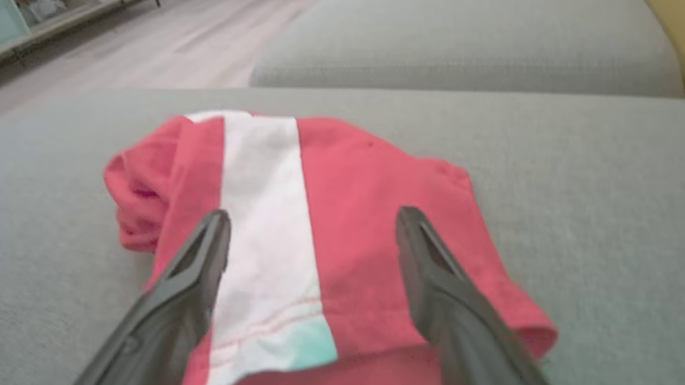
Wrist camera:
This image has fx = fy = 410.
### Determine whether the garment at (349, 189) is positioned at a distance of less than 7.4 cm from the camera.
nope

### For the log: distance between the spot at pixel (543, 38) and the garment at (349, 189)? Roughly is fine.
around 44 cm

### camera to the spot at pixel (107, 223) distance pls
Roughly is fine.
around 26 cm

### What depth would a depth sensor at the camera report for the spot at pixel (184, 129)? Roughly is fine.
around 20 cm

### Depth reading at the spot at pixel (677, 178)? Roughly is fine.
around 23 cm

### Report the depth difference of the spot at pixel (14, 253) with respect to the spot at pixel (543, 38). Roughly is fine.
around -24 cm

